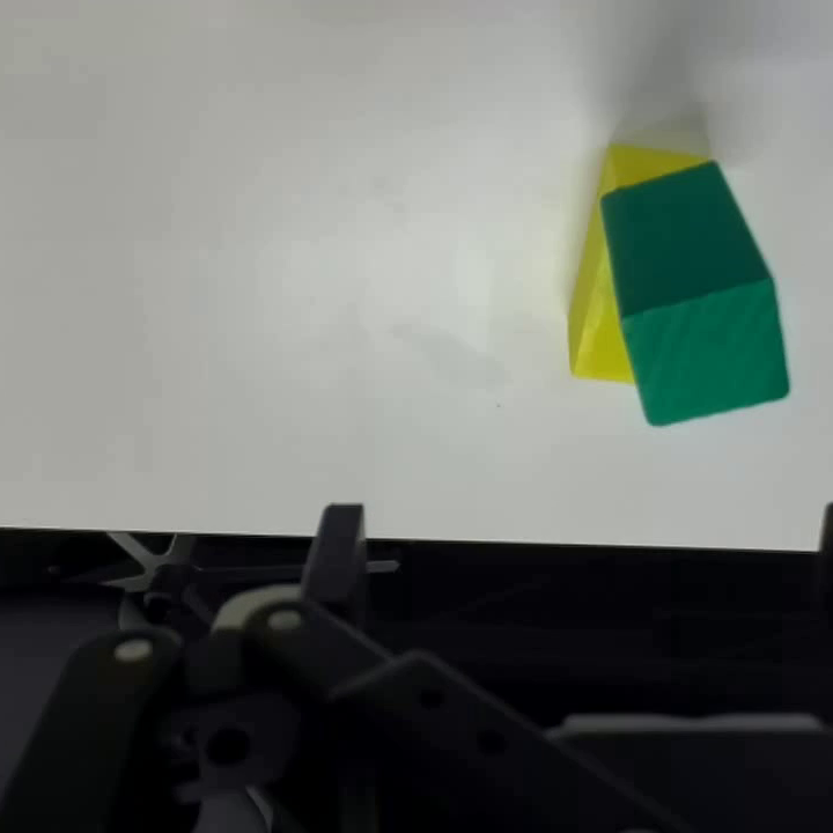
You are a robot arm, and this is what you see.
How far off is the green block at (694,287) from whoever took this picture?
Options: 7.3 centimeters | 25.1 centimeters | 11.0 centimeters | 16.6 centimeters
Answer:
16.6 centimeters
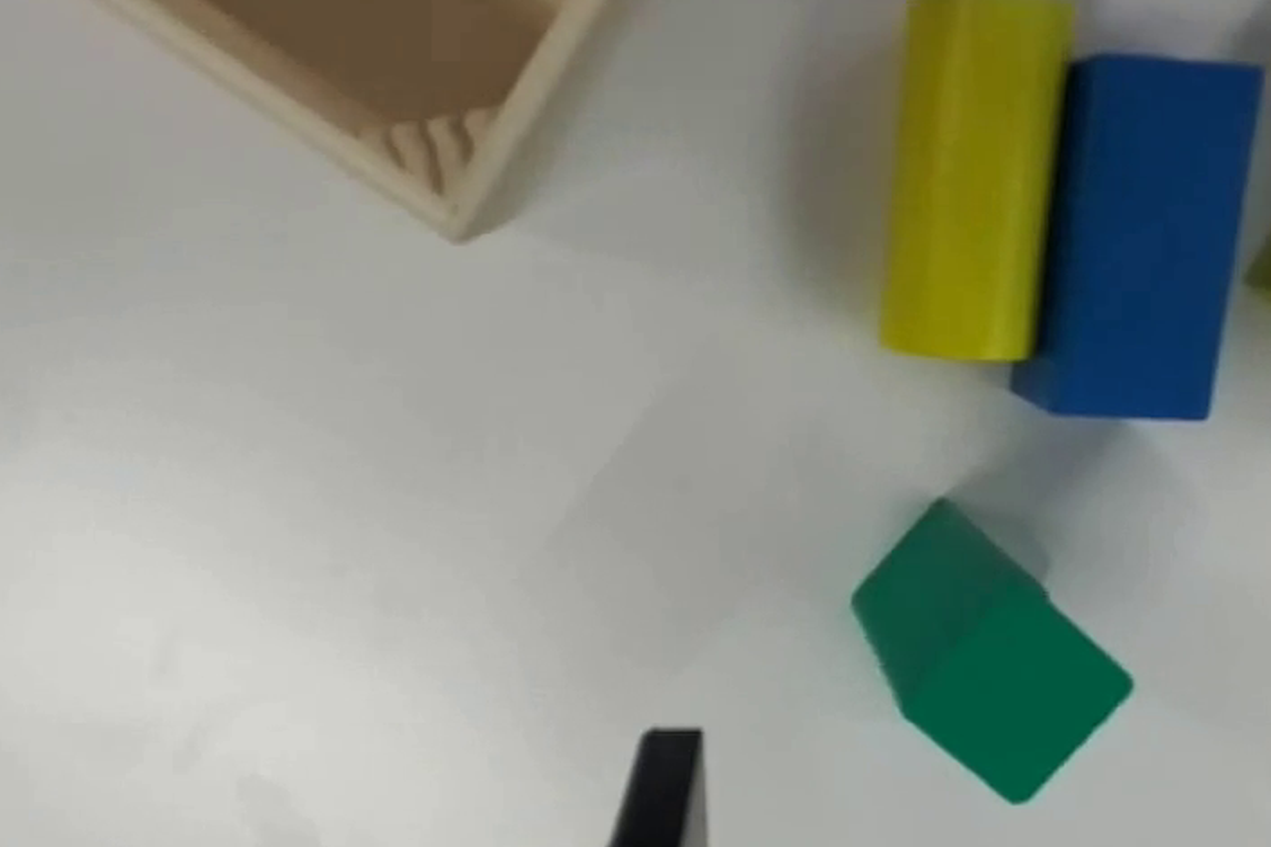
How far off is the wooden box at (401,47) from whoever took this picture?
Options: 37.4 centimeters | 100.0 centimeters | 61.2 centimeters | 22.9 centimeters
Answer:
22.9 centimeters
